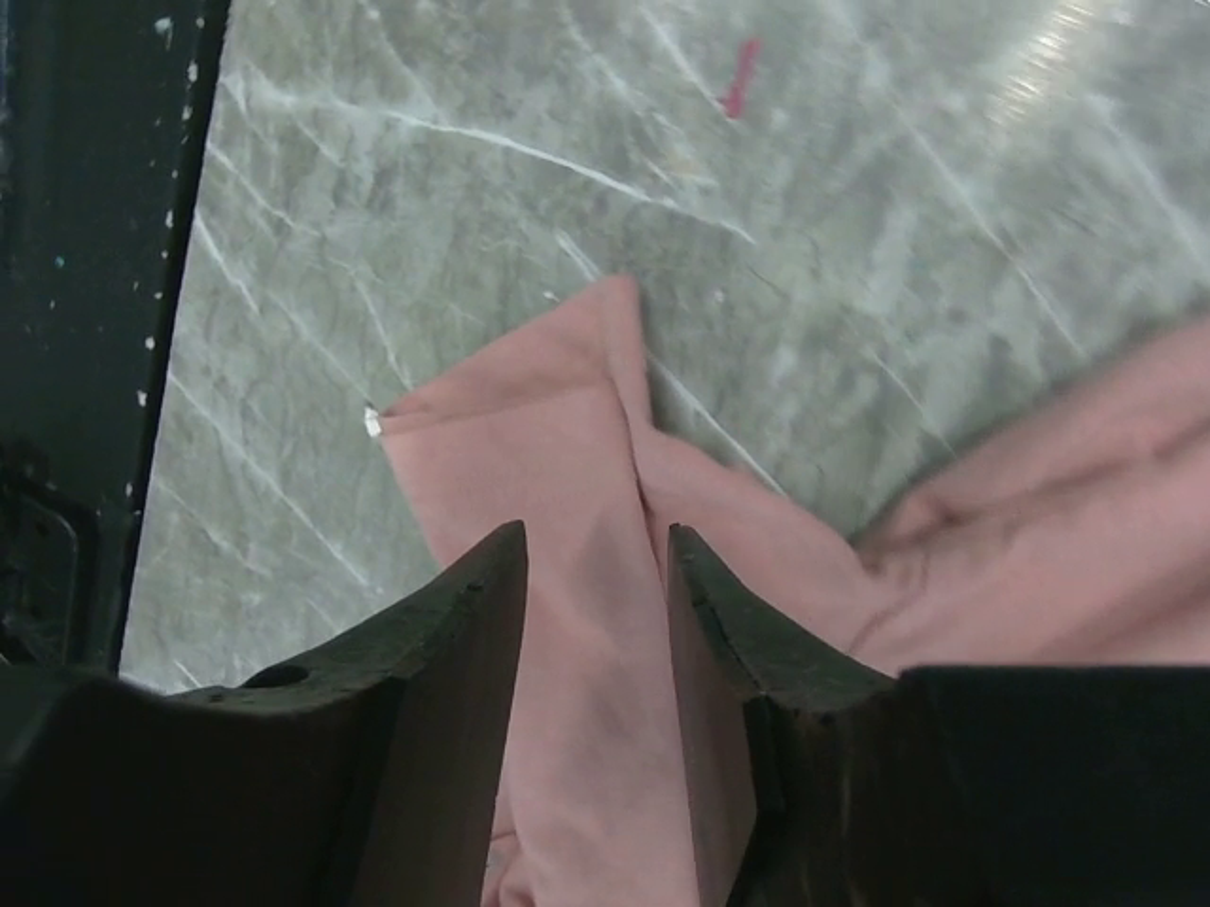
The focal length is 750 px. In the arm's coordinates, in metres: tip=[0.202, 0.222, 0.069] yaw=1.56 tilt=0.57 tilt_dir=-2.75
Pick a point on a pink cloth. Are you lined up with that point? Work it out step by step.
Pink cloth: pixel (1061, 547)
Going straight down, the gripper lands at: (644, 462)
Gap right in the image ≈ 0.099 m
Gap up in the image ≈ -0.012 m
Image right, in the arm's axes = (cos(yaw), sin(yaw)) = (cos(1.56), sin(1.56)) = (0.011, 1.000)
Image up, in the arm's axes = (-sin(yaw), cos(yaw)) = (-1.000, 0.011)
Move = gap right × image right + gap up × image up = 0.099 × (0.011, 1.000) + (-0.012) × (-1.000, 0.011) = (0.013, 0.099) m
Target = tip + move = (0.202, 0.222) + (0.013, 0.099) = (0.215, 0.321) m
Distance to move = √(0.013² + 0.099²) = 0.100 m
Lined up (within 0.02 m)? 0.100 ≥ 0.02, so no
